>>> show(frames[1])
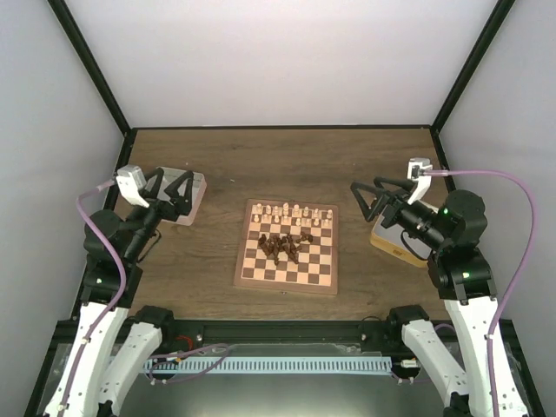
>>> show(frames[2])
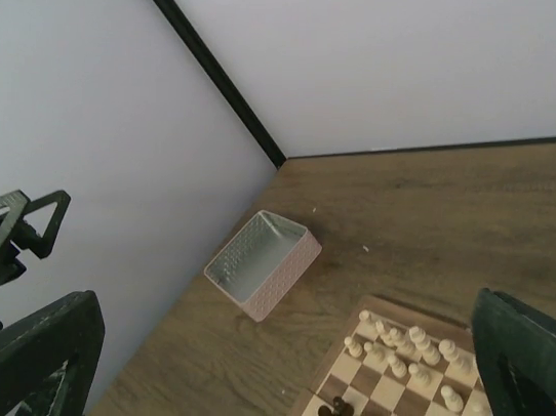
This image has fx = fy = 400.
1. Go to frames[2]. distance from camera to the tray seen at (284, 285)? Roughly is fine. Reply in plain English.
The depth is 67 centimetres.
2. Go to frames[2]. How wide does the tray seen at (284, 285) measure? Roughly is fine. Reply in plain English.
19 centimetres wide.
